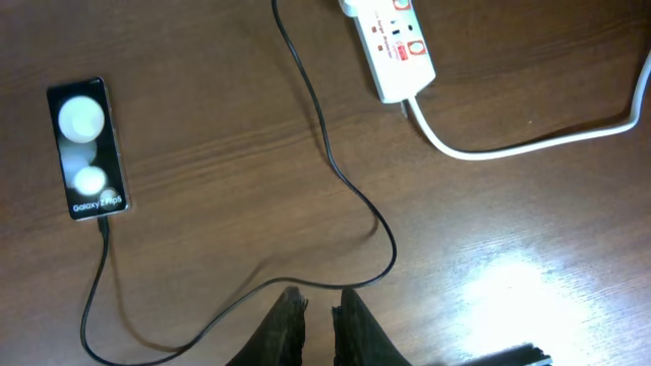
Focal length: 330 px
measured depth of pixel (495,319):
38.5 cm
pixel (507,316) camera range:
38.5 cm
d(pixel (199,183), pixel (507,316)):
39.7 cm
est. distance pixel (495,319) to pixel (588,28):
36.8 cm
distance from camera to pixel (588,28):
39.7 cm
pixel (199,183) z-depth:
39.6 cm
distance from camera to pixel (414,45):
37.3 cm
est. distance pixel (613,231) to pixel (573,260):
6.0 cm
